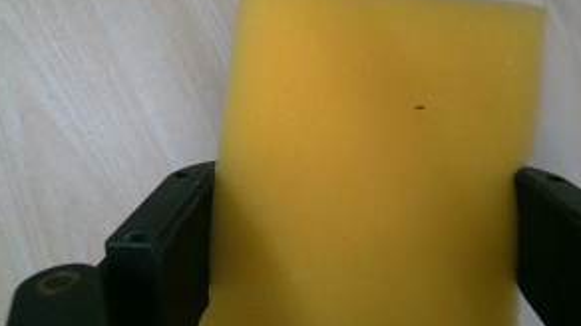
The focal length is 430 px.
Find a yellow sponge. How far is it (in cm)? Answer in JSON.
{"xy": [385, 84], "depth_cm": 8.1}
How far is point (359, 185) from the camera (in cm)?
8.0
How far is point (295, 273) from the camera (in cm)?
7.9
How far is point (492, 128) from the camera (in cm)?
8.3
